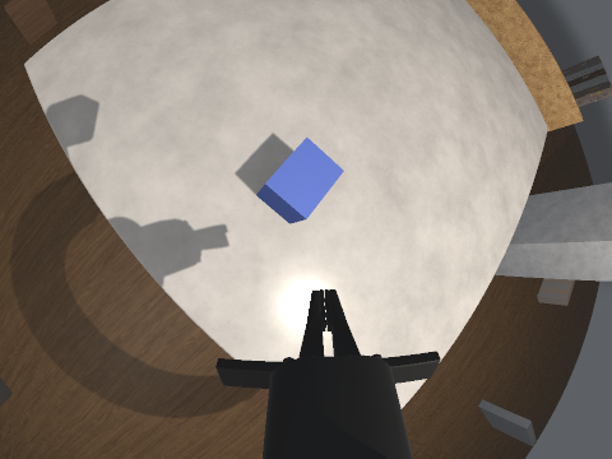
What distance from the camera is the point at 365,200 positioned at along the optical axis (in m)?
0.320

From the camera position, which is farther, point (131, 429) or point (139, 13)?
point (131, 429)

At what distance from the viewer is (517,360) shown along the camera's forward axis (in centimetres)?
147.8

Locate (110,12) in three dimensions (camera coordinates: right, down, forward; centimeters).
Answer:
(-27.3, -30.5, 21.9)

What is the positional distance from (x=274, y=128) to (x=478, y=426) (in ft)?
7.505

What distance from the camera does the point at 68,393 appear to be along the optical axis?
0.629 metres

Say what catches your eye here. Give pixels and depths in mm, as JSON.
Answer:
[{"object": "block", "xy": [300, 182], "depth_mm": 236}]

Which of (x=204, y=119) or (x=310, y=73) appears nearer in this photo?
(x=204, y=119)

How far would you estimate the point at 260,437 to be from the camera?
0.871m

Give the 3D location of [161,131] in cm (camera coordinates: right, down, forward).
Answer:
(-15.4, -10.4, 24.8)

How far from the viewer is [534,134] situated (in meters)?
0.519

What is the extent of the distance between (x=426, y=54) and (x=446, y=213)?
294 mm

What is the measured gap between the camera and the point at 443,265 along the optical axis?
14.11 inches

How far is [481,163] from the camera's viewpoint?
407 millimetres

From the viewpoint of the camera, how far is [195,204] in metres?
0.258

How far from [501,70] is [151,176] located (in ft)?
2.620

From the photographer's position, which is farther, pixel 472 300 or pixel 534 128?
pixel 534 128

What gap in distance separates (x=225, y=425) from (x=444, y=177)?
1.094 meters
